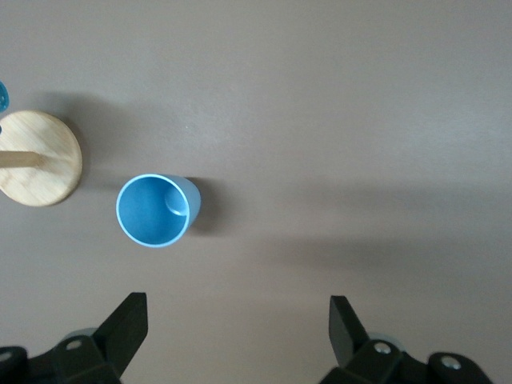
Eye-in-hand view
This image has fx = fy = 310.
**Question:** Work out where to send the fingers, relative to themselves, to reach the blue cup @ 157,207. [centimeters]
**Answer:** 12.3 left, 2.5 up, 24.4 forward

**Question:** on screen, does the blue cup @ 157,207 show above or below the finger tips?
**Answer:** above

